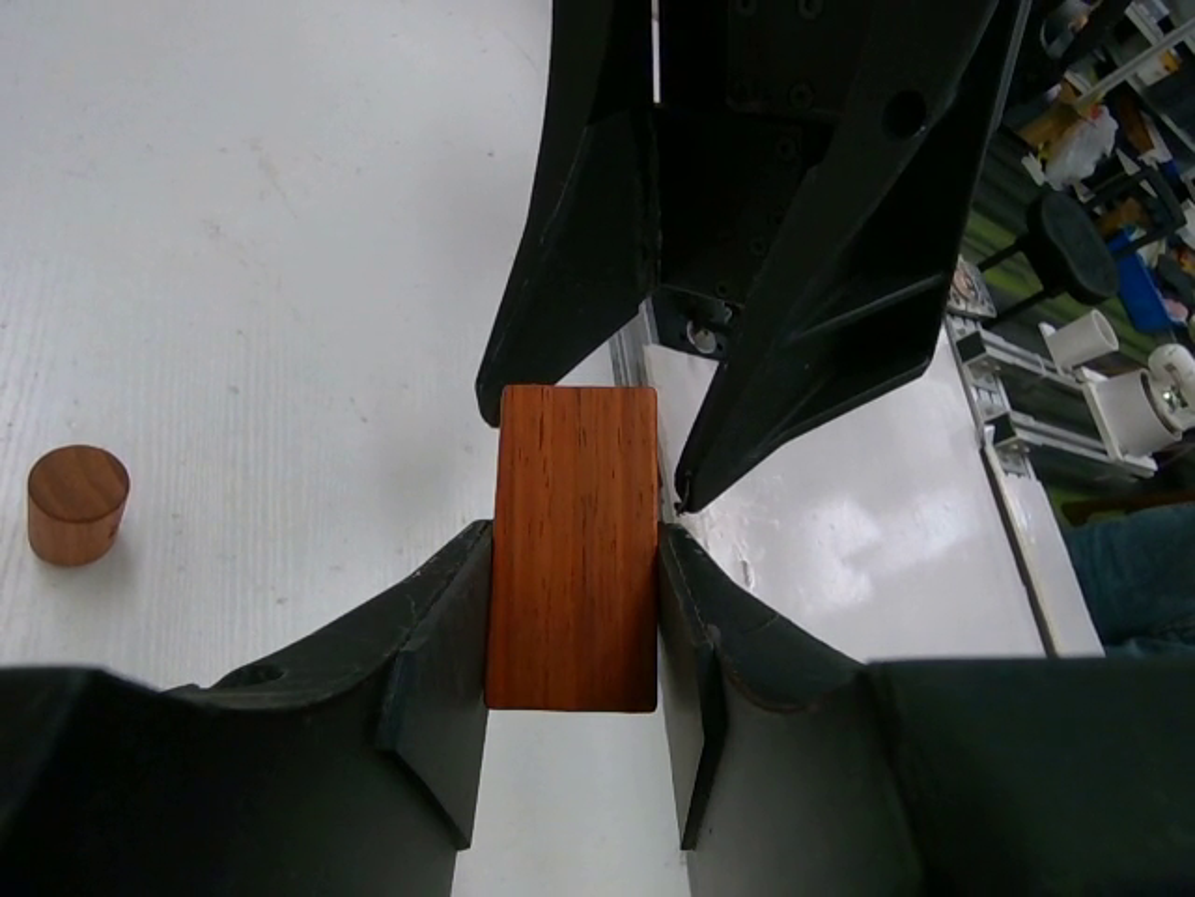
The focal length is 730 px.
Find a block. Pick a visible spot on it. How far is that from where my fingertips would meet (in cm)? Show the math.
Where the fingertips would meet: pixel (574, 538), depth ≈ 14.9 cm
Block: pixel (574, 505), depth ≈ 13.1 cm
Forward = object depth - fingertip depth = 13.1 - 14.9 = -1.8 cm
Right of the fingertips ≈ 0.1 cm
Down from the fingertips ≈ -0.8 cm
Distance = √(forward² + right² + down²) = √((-1.8)² + 0.1² + (-0.8)²) = 2.0 cm
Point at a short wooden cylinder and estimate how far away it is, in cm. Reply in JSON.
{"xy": [77, 505], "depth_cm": 24.4}
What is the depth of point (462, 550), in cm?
12.6
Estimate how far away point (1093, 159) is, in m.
4.280
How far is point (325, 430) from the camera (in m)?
0.369
